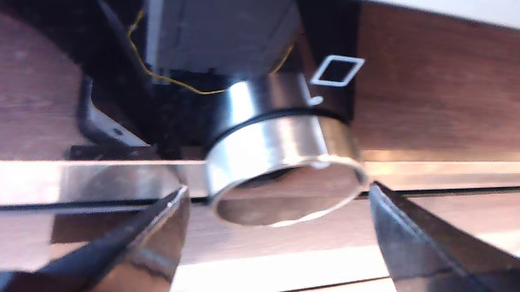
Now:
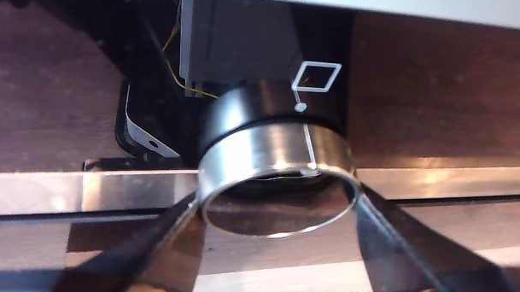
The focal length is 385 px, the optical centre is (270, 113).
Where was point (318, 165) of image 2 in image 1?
[330, 157]
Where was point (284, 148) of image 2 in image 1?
[296, 142]
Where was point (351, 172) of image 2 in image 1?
[361, 164]
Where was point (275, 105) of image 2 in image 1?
[286, 98]
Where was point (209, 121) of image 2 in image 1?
[218, 114]
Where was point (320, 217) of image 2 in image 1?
[321, 205]
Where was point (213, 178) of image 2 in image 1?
[224, 171]
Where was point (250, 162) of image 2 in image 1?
[265, 156]
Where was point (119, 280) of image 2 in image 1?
on the gripper
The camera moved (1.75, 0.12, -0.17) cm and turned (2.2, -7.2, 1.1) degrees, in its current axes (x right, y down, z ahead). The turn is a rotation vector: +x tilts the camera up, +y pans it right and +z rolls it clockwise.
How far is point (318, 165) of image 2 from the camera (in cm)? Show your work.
In image 1: (330, 157)
Lens distortion: small
Corrected for the turn = (330, 157) rotated by (-2.2, 7.2, -1.1) degrees = (382, 172)
Disparity in x = 382 - 318 = 64 px
Pixels from centre = 382 - 270 = 112 px
Depth = (focal length × move right - pixels from centre × move ahead) / disparity = (385 × 1.75 - 112 × (-0.17)) / 64 = (673.75 - (-19.04)) / 64 = 692.79 / 64 = 10.8 cm
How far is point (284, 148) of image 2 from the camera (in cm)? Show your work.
In image 1: (296, 142)
Lens distortion: small
Corrected for the turn = (296, 142) rotated by (-2.2, 7.2, -1.1) degrees = (346, 157)
Disparity in x = 346 - 284 = 62 px
Pixels from centre = 346 - 270 = 76 px
Depth = (focal length × move right - pixels from centre × move ahead) / disparity = (385 × 1.75 - 76 × (-0.17)) / 62 = (673.75 - (-12.92)) / 62 = 686.67 / 62 = 11.1 cm
